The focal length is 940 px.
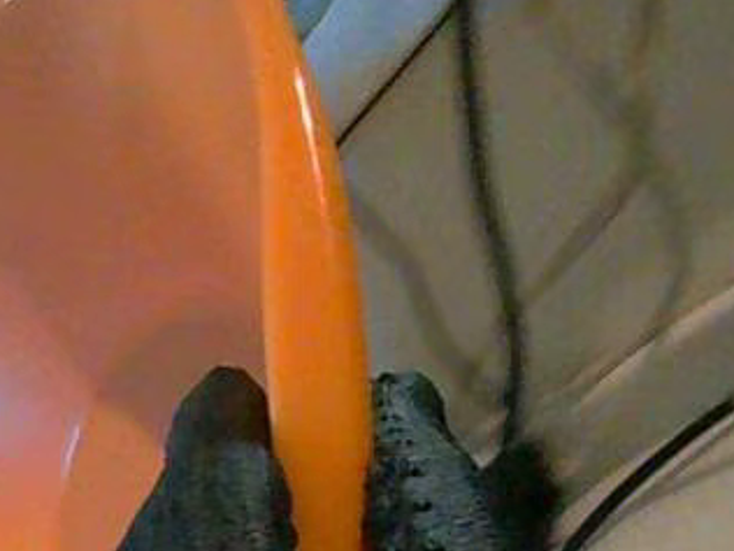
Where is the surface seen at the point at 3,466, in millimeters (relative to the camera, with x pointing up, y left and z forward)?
(-41, 79, 190)

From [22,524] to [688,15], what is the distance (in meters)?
0.271

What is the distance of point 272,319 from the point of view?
3.12 inches

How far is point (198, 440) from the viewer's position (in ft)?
0.239

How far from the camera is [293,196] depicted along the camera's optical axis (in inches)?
3.31

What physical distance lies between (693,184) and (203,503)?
333 millimetres

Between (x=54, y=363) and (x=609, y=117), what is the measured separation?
243mm

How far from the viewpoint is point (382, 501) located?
0.234 ft

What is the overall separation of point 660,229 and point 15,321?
10.56 inches

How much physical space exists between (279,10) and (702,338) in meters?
0.327

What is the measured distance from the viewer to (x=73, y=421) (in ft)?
0.614

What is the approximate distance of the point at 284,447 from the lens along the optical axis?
7.4 centimetres

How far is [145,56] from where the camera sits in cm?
13.3

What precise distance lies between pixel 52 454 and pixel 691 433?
0.879 feet

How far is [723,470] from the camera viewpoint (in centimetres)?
36.1

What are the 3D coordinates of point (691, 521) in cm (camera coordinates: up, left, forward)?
(-9.0, -11.7, 35.0)

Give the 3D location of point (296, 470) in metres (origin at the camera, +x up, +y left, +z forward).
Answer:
(-0.016, 0.006, 0.073)

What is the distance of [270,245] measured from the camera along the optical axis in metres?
0.083

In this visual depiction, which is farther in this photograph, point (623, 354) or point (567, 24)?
point (623, 354)
